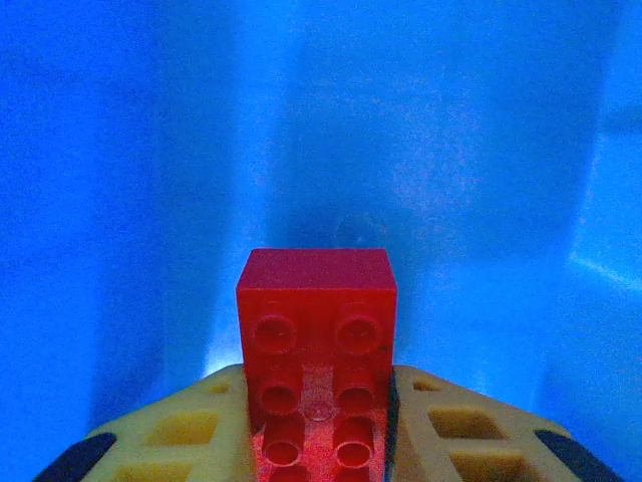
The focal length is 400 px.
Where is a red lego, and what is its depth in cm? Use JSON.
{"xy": [317, 306], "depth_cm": 7.7}
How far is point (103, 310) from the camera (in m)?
0.098
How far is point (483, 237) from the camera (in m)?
0.118
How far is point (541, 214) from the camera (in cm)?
11.5
